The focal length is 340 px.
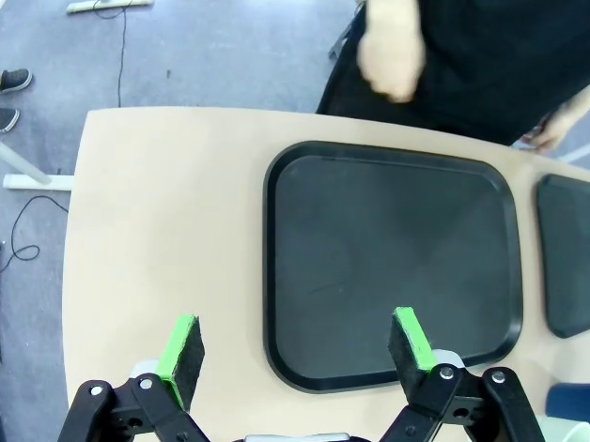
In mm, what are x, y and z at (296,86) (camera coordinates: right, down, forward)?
(6, -583, 1401)

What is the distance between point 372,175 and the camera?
15.26 inches

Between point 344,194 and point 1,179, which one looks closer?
point 344,194

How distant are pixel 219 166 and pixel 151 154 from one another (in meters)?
0.078

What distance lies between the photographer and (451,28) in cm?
34.7

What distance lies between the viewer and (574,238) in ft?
1.471

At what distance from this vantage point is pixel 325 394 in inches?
12.97

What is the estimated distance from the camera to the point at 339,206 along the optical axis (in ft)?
1.221

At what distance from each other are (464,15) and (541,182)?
0.945ft

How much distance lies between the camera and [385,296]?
36.1 centimetres

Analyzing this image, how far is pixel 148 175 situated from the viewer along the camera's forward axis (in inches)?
13.42

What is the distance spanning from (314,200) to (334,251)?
60mm

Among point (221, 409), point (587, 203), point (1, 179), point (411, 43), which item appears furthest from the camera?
point (1, 179)

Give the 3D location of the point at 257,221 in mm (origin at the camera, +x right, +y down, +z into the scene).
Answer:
(-39, 1, 354)

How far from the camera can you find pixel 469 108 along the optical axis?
0.448 m

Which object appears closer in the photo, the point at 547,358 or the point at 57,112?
the point at 547,358

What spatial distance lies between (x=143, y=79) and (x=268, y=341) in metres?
1.364

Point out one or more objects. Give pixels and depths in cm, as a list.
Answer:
- tray [390,259]: 37.1 cm
